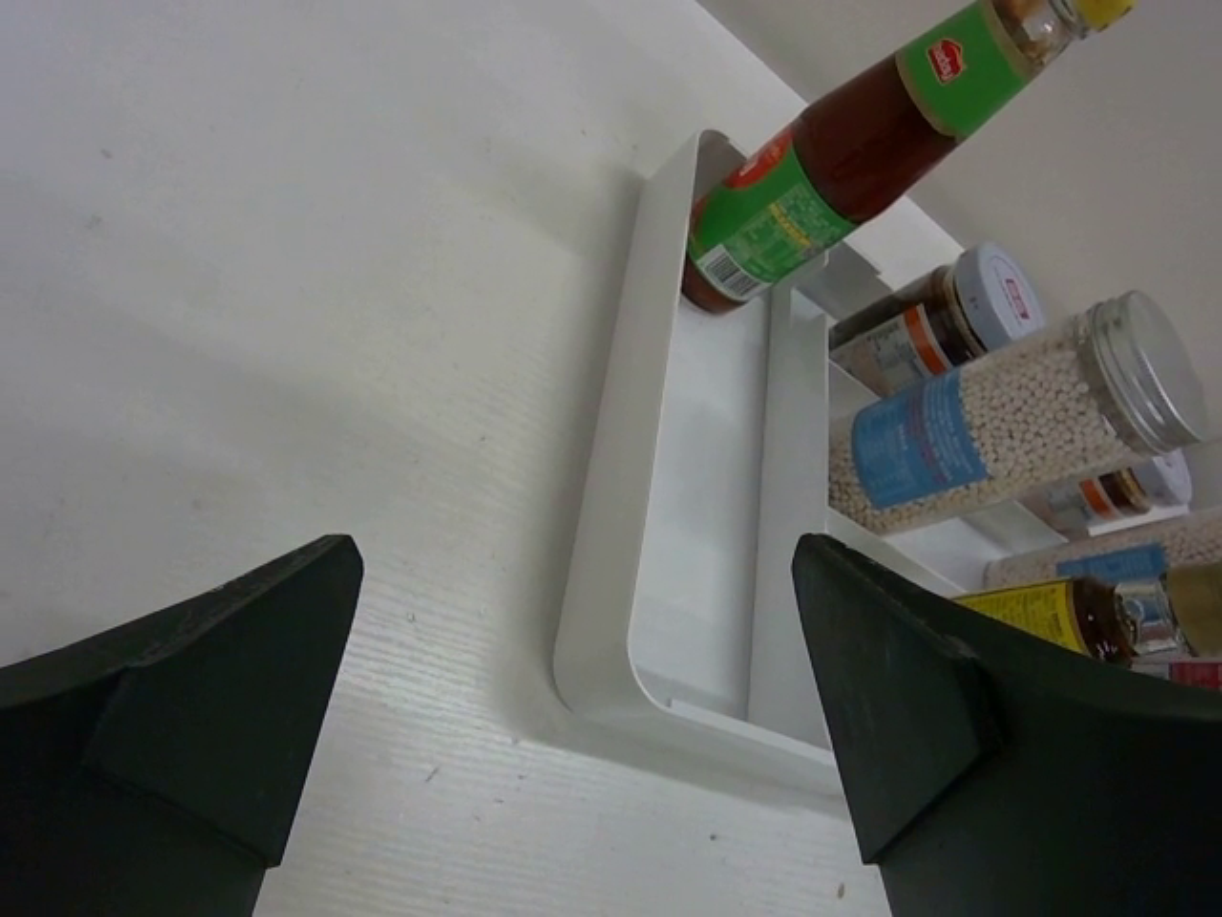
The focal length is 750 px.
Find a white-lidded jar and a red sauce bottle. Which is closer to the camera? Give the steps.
White-lidded jar: at (1072, 507), depth ≈ 43.5 cm
Red sauce bottle: at (863, 144), depth ≈ 27.9 cm
Depths: 27.9 < 43.5
Answer: red sauce bottle
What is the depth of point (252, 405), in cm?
21.8
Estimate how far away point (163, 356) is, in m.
0.21
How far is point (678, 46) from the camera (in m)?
0.44
